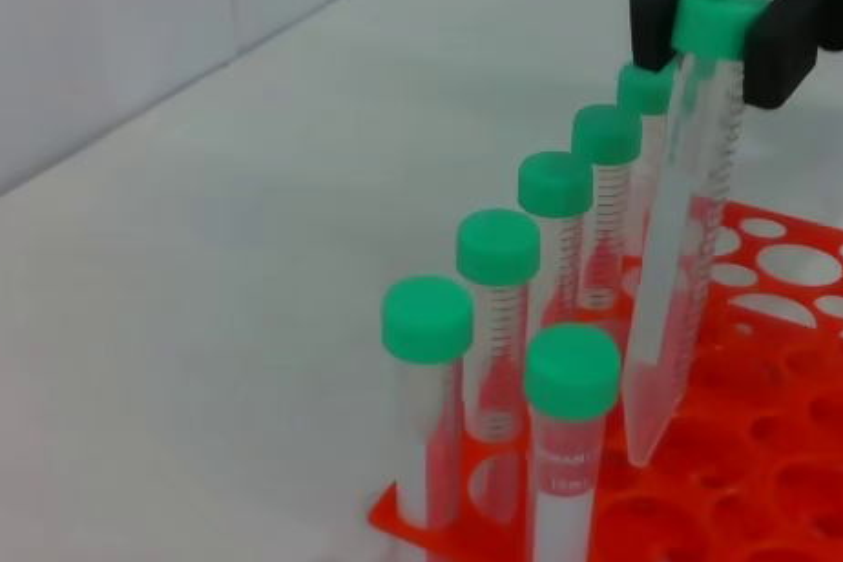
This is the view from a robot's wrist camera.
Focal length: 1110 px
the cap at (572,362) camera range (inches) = 9.1
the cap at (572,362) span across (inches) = 0.8
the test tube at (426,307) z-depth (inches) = 9.6
